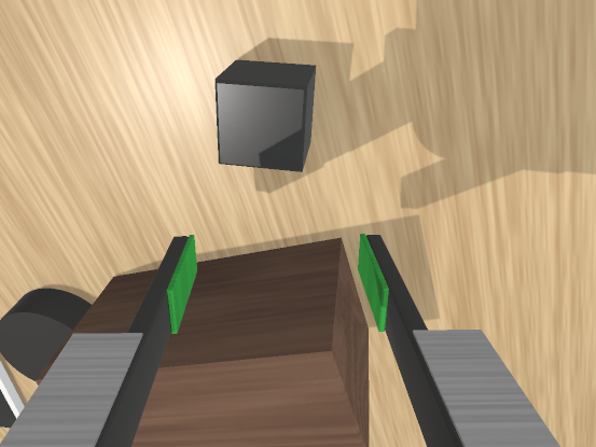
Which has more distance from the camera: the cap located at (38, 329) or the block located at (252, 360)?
The cap
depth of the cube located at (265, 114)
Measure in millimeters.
134 mm
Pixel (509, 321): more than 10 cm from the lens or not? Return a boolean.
True
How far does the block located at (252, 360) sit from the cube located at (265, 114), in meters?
0.075 m
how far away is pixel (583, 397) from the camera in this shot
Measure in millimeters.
215 mm
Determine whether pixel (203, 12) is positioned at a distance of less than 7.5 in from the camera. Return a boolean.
True
